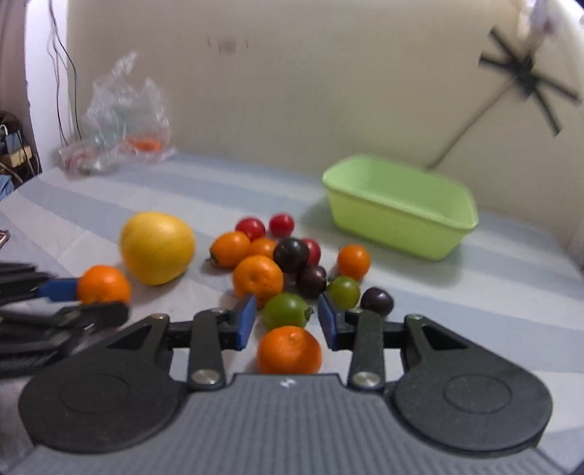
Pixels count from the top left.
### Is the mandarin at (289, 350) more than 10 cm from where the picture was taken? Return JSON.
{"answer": true}

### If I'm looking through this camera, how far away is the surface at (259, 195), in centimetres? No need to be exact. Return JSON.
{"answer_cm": 37}

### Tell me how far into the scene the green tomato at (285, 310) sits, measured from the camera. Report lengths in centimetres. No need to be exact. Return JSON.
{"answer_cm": 17}

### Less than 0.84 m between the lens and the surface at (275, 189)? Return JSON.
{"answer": true}

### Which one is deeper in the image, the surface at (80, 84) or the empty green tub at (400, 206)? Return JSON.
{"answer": "surface at (80, 84)"}

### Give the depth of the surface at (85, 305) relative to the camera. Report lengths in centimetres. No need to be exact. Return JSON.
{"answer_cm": 13}

